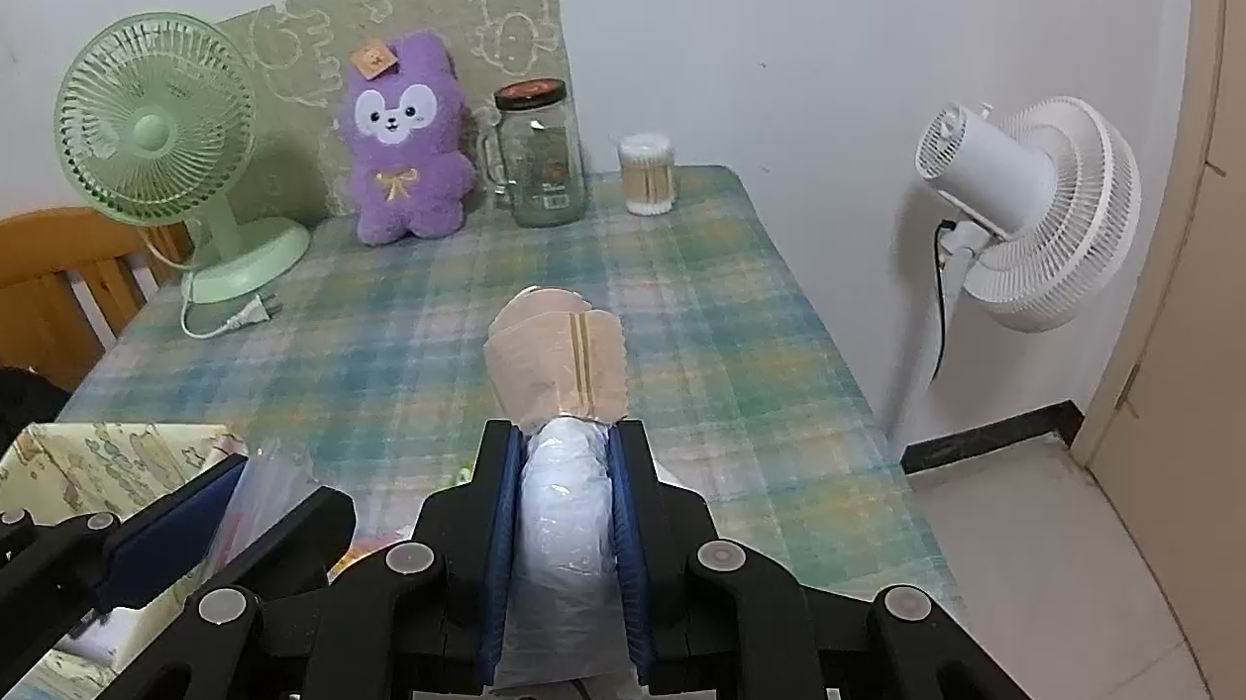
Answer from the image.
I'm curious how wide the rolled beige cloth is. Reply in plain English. 0.031 m wide.
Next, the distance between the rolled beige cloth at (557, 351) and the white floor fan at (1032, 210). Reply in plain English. About 0.658 m.
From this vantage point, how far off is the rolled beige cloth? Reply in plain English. Estimated at 0.123 m.
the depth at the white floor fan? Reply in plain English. It's about 0.518 m away.
